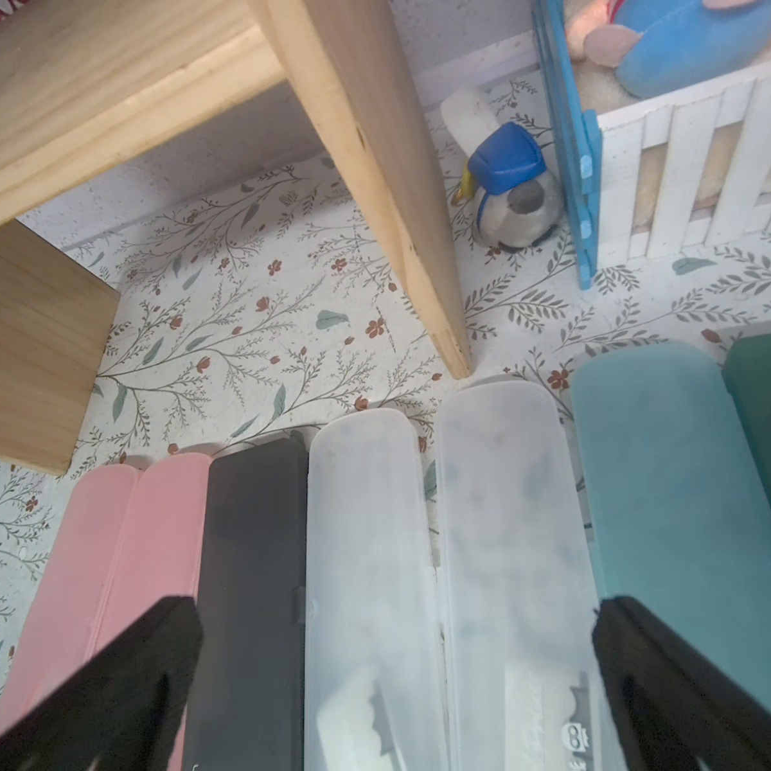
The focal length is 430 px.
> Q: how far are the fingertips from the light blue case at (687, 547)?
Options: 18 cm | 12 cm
18 cm
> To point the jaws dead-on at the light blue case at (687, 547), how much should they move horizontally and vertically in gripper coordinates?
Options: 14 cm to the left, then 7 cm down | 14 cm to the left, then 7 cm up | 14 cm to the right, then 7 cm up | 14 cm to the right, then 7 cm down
14 cm to the right, then 7 cm down
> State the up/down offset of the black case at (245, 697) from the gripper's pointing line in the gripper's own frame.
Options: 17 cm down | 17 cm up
17 cm down
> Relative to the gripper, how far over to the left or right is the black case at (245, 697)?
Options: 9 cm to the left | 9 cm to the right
9 cm to the left
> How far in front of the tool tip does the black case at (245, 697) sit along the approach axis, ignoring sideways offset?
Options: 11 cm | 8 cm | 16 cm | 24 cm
8 cm
